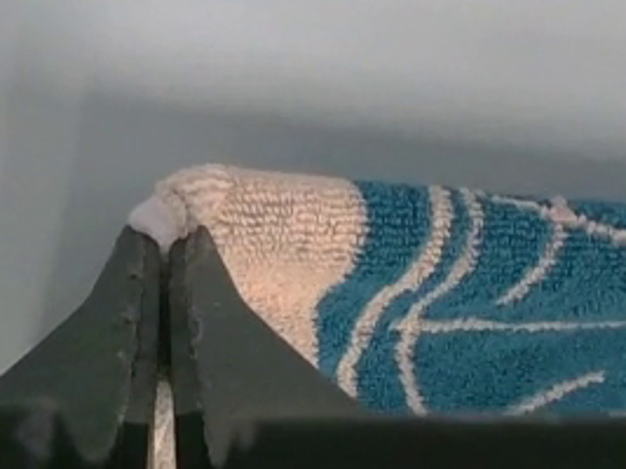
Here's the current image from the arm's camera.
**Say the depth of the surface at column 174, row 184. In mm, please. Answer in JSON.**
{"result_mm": 147}

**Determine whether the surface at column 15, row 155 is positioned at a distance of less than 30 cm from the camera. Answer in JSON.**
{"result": true}

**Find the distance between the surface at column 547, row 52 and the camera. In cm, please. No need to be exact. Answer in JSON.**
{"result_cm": 21}

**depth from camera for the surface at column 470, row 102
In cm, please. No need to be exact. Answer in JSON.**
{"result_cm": 20}

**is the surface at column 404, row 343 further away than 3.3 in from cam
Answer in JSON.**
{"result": true}

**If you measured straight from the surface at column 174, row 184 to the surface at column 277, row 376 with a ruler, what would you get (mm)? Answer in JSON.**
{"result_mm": 66}

